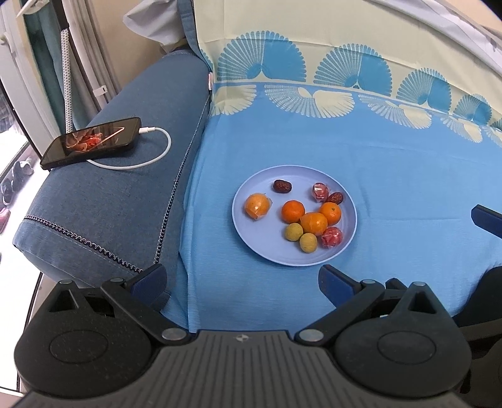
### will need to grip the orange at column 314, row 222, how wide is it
4.1 centimetres

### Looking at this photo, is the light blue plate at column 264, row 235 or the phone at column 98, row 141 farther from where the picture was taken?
The light blue plate

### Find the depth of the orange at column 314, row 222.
32.7 centimetres

